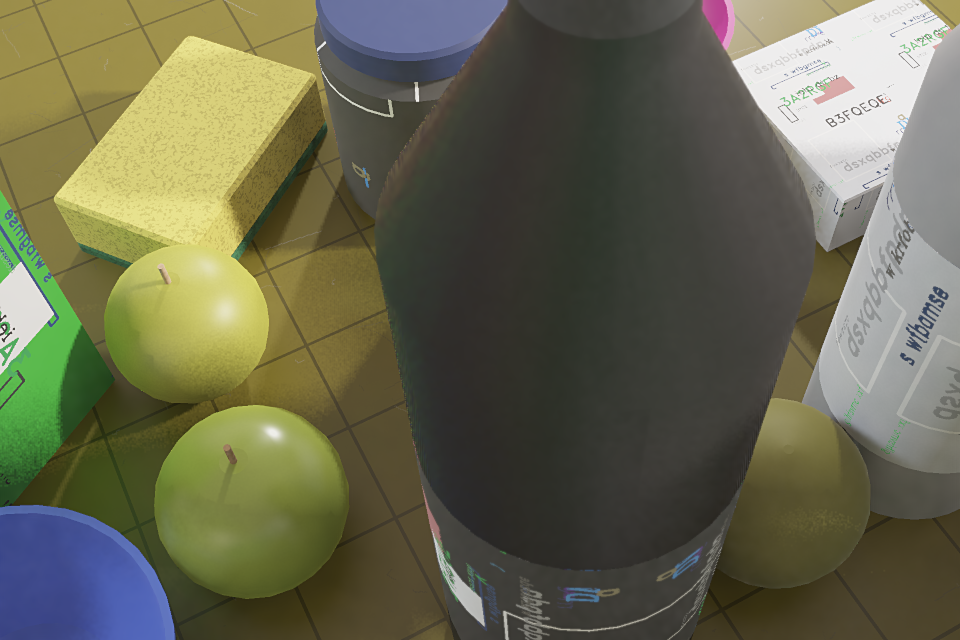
Guess how far the point at [460, 629] is from the lens. A rough figure will do.
37 centimeters

Measure how far the sponge at pixel [195, 156] and the ball at pixel [797, 501] are from each other. A rough figure will do.
29 centimeters

What is the distance between the camera and the sponge at pixel [195, 156]? A rough figure will do.
51 centimeters

Checking: how far is the point at [325, 489] from the point at [622, 348]? A rough figure will do.
22 centimeters

Is it the ball at pixel [797, 501] or the point at [752, 6] that's closer to the camera?
the ball at pixel [797, 501]

Estimate how far from the lens the point at [622, 348] is. A rough figure will do.
20 centimeters

Who's closer to the camera, the point at [422, 479] or the point at [325, 489]?
the point at [422, 479]

